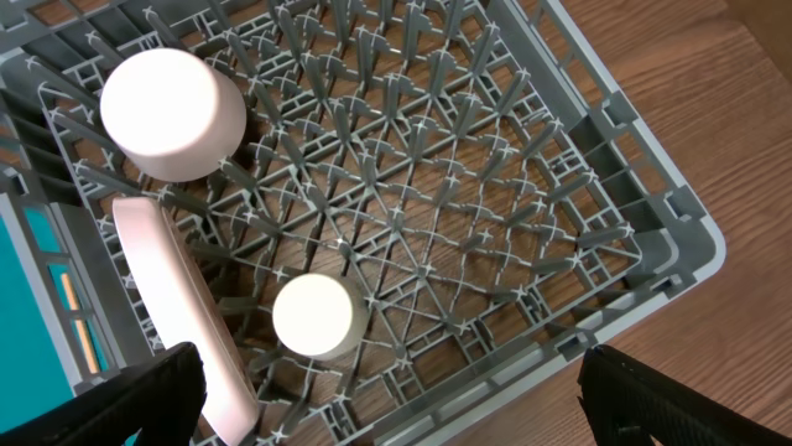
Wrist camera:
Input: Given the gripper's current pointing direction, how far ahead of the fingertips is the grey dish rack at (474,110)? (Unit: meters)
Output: 0.317 meters
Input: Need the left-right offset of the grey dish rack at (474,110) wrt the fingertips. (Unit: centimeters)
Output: right 7.5 centimeters
